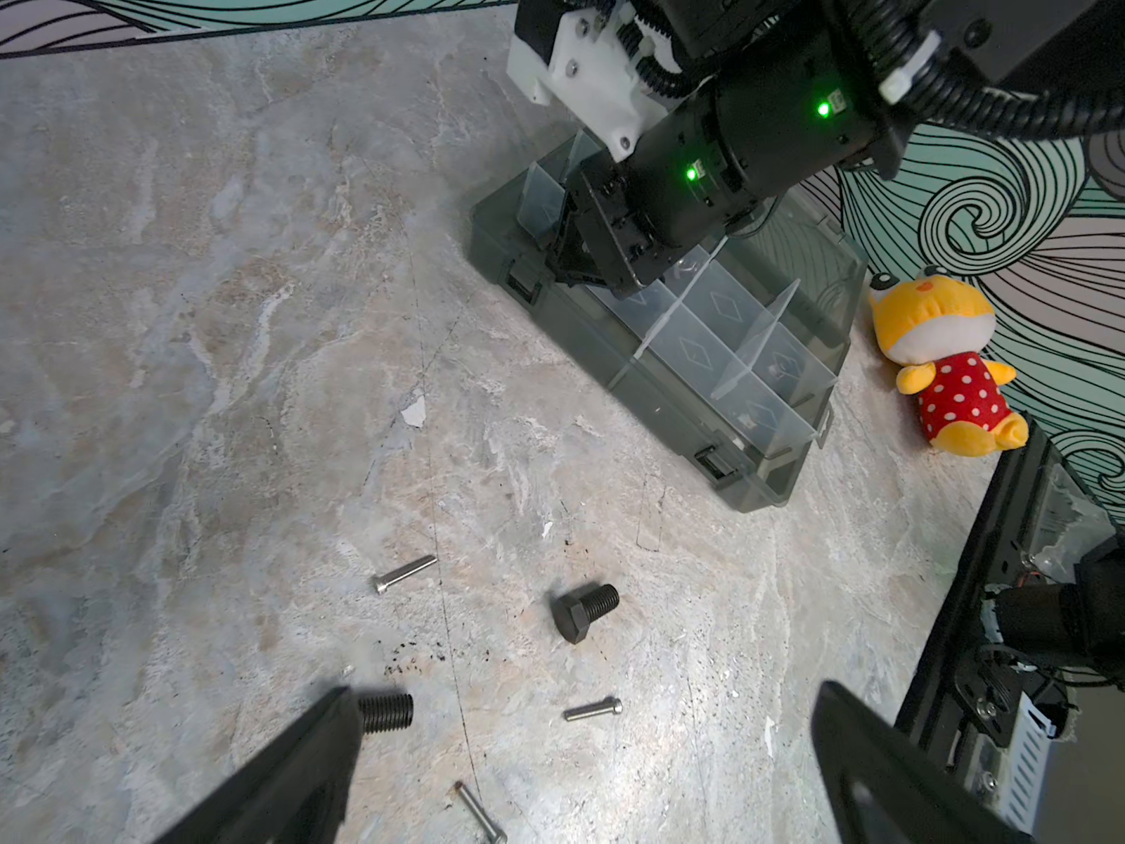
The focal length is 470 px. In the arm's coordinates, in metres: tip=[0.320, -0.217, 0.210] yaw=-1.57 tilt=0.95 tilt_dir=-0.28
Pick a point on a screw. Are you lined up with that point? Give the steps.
Screw: at (609, 707)
Spot straight below the gripper: (462, 674)
Error right in the image ~ 0.090 m
Error up in the image ~ -0.018 m
Image right, in the arm's axes = (cos(yaw), sin(yaw)) = (cos(-1.57), sin(-1.57)) = (0.001, -1.000)
Image up, in the arm's axes = (-sin(yaw), cos(yaw)) = (1.000, 0.001)
Move = error right * image right + error up * image up = 0.090 * (0.001, -1.000) + (-0.018) * (1.000, 0.001) = (-0.018, -0.090) m
Target = tip + move = (0.320, -0.217) + (-0.018, -0.090) = (0.302, -0.307) m
Length of the move = sqrt((-0.018)**2 + (-0.090)**2) = 0.092 m
Lined up (within 0.02 m)? 0.092 >= 0.02, so no
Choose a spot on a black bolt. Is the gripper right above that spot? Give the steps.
Black bolt: at (576, 613)
Spot straight below the gripper: (462, 674)
Error right in the image ~ 0.060 m
Error up in the image ~ 0.030 m
Image right, in the arm's axes = (cos(yaw), sin(yaw)) = (cos(-1.57), sin(-1.57)) = (0.001, -1.000)
Image up, in the arm's axes = (-sin(yaw), cos(yaw)) = (1.000, 0.001)
Move = error right * image right + error up * image up = 0.060 * (0.001, -1.000) + 0.030 * (1.000, 0.001) = (0.030, -0.060) m
Target = tip + move = (0.320, -0.217) + (0.030, -0.060) = (0.350, -0.277) m
Length of the move = sqrt(0.030**2 + (-0.060)**2) = 0.067 m
Lined up (within 0.02 m)? 0.067 >= 0.02, so no
